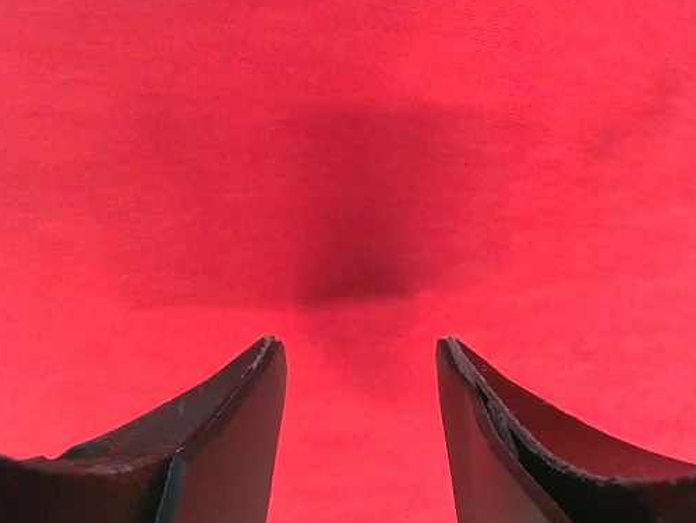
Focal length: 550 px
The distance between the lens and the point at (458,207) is 154 millimeters.
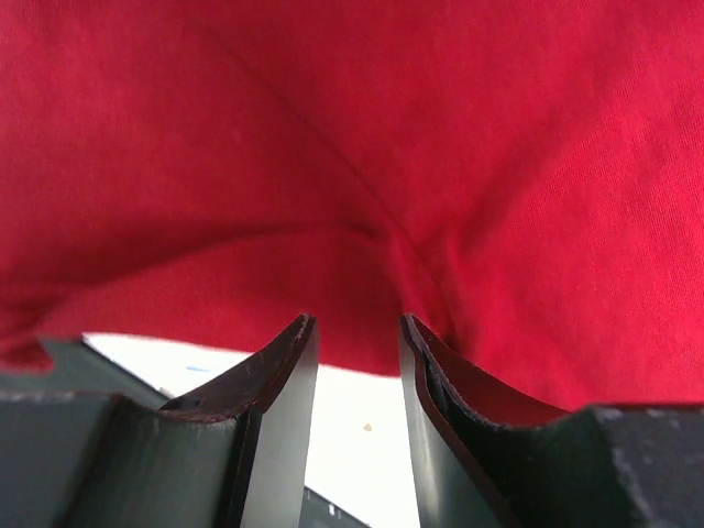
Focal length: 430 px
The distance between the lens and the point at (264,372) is 92 millimeters.
